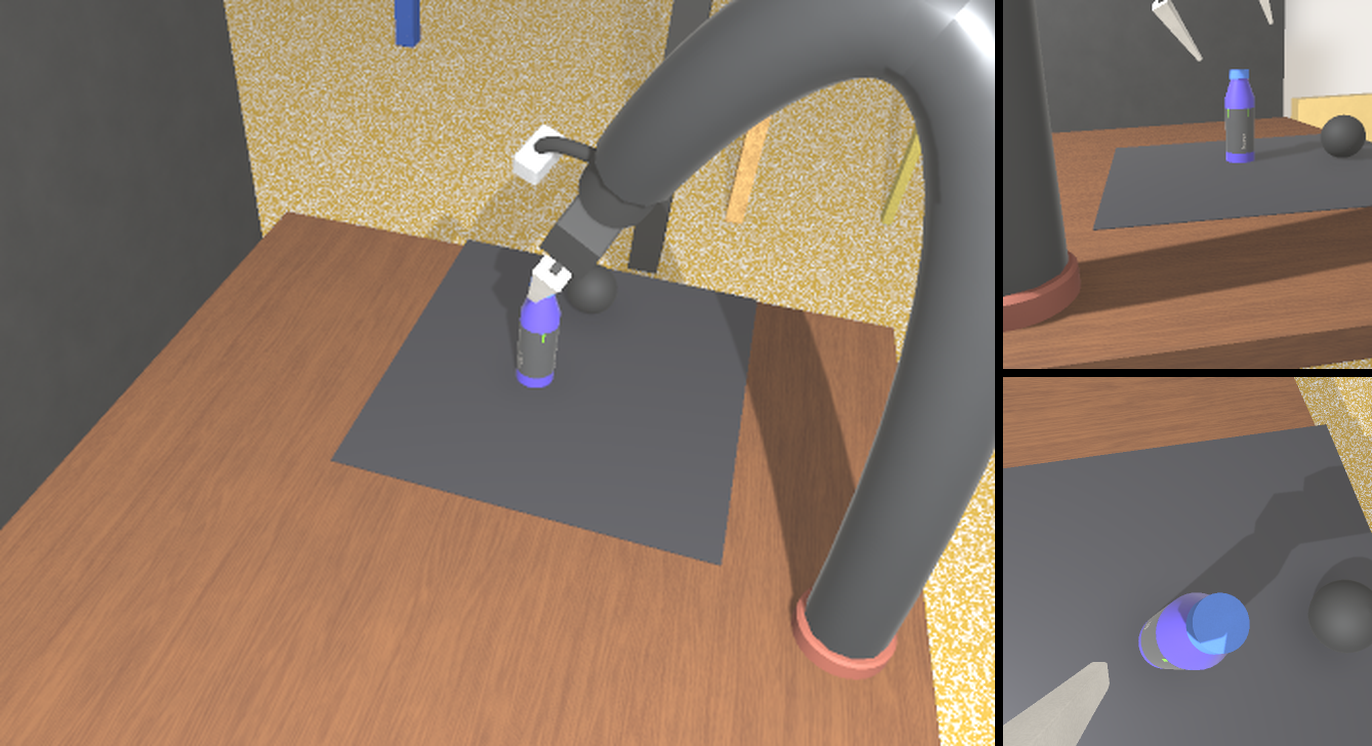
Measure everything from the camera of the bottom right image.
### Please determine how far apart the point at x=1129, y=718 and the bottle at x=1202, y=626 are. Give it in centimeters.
15.4 cm or so.

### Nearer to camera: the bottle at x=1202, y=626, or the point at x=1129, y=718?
The bottle at x=1202, y=626 is nearer the lens.

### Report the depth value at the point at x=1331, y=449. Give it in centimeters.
Roughly 41.7 cm from the viewpoint.

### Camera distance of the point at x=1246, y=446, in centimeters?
38.8 cm or so.

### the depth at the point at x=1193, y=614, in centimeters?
I'd say 18.2 cm.

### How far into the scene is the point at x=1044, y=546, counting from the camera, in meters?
About 0.313 m from the camera.

